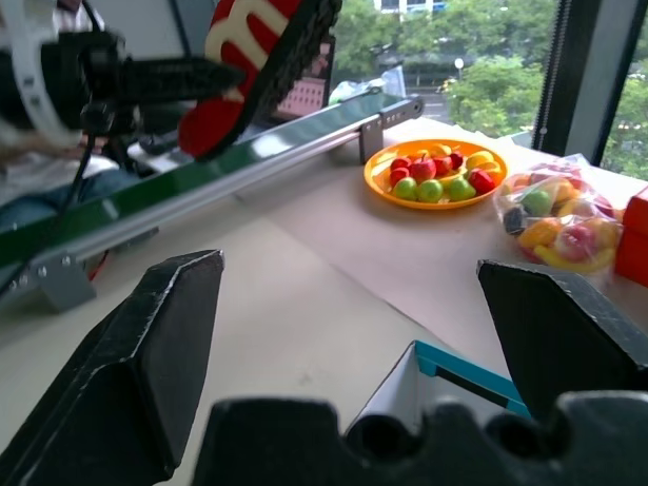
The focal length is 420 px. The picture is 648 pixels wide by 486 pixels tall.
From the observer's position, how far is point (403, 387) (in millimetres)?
247

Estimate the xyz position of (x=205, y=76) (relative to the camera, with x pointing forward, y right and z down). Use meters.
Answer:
(0.255, -0.072, -0.102)

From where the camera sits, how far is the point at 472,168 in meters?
0.562

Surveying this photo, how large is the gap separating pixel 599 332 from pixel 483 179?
19.24 inches

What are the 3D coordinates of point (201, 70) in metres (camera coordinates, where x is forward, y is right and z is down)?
(0.253, -0.074, -0.105)

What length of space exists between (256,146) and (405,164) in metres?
0.207

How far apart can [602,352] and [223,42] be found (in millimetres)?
261

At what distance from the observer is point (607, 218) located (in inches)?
15.05

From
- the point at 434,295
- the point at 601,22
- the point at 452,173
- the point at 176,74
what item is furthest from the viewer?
the point at 601,22

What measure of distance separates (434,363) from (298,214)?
1.049ft

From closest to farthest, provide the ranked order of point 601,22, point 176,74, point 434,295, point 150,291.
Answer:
point 150,291 → point 176,74 → point 434,295 → point 601,22

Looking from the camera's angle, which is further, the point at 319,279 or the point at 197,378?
the point at 319,279

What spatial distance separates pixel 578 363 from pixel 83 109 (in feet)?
0.882

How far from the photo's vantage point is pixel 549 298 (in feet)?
0.244

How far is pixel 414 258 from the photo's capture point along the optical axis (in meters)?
0.447

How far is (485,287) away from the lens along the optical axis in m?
0.100

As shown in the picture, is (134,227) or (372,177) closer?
(134,227)

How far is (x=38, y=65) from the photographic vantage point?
230 millimetres

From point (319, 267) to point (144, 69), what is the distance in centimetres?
26.7

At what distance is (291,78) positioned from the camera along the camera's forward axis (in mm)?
276

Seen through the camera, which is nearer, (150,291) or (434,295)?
(150,291)

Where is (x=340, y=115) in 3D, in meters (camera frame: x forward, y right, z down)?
(0.643, 0.026, -0.196)

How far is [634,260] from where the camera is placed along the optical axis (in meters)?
0.368
